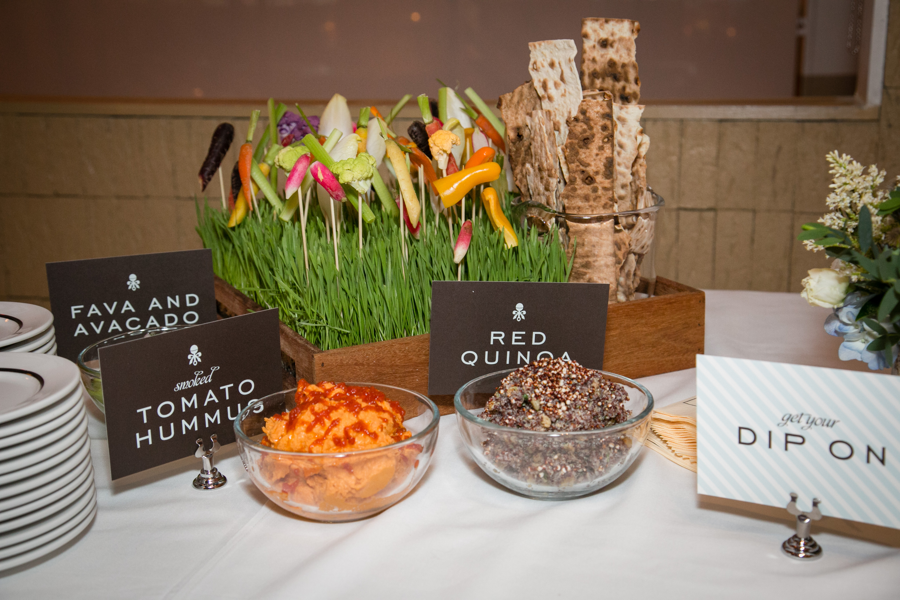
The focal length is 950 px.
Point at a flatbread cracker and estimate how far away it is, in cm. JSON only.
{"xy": [518, 129], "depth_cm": 107.6}
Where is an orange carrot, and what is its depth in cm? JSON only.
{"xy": [247, 156], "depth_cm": 114.7}
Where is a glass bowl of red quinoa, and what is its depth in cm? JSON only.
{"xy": [553, 427], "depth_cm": 75.3}
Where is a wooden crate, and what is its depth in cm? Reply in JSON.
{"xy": [406, 356], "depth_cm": 93.5}
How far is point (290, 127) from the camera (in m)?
1.195
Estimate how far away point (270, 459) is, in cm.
73.5
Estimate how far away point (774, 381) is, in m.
0.720
